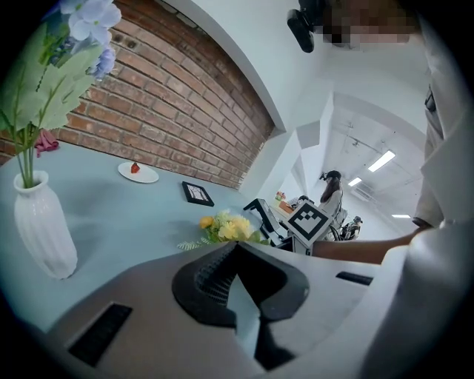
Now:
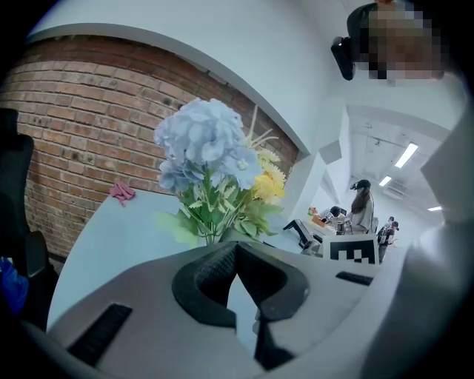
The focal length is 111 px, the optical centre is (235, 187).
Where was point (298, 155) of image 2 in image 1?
[272, 130]
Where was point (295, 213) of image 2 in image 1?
[261, 194]
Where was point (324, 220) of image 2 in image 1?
[291, 208]
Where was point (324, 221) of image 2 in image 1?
[291, 208]
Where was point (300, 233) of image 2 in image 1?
[263, 216]
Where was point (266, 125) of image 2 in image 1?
[238, 83]
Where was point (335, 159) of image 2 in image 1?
[311, 144]
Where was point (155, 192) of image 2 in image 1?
[83, 147]
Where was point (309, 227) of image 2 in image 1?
[275, 212]
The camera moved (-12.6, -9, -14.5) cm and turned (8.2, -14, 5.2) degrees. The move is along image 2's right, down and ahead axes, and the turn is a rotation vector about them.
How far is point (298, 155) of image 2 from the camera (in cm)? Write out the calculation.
In image 1: (272, 130)
Lens distortion: too large to triangulate
Depth by eye ≈ 103.5 cm
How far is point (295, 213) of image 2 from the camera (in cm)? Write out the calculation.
In image 1: (261, 194)
Lens distortion: too large to triangulate
Depth by eye ≈ 102.5 cm
